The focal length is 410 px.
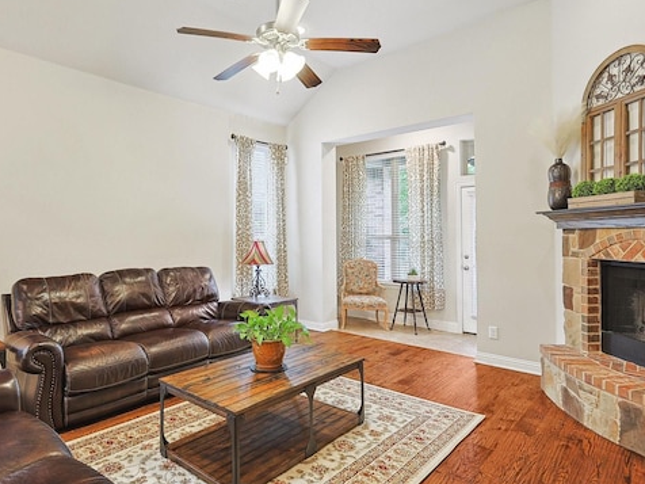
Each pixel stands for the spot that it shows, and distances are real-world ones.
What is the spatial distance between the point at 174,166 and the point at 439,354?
3.78 meters

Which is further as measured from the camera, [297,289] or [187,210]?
[297,289]

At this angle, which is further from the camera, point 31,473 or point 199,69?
point 199,69

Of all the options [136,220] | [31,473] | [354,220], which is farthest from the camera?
[354,220]

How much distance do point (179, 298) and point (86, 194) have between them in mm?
1414

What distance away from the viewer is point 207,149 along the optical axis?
17.0 feet

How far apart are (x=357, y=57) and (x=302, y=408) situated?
4218 millimetres

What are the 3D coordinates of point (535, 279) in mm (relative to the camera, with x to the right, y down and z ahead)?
(2026, 371, 4229)

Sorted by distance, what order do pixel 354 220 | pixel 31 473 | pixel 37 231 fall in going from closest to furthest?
pixel 31 473 < pixel 37 231 < pixel 354 220

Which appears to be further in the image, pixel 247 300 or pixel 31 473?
pixel 247 300

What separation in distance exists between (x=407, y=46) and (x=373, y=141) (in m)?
1.84

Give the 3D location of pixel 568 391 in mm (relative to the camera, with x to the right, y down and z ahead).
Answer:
(1791, 1103, 3244)

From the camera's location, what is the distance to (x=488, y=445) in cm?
274

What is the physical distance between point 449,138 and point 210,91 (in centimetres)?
333

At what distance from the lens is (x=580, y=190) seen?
355 cm

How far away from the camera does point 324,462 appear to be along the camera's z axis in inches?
94.8

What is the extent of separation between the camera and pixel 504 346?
4.40 metres

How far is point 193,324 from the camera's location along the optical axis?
3997 mm

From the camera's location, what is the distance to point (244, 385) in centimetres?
236

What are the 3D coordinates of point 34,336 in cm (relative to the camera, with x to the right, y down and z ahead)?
(-207, 68, 275)

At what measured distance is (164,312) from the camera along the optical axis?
400 centimetres

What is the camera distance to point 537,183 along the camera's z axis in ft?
13.8

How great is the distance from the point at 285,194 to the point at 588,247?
382 cm
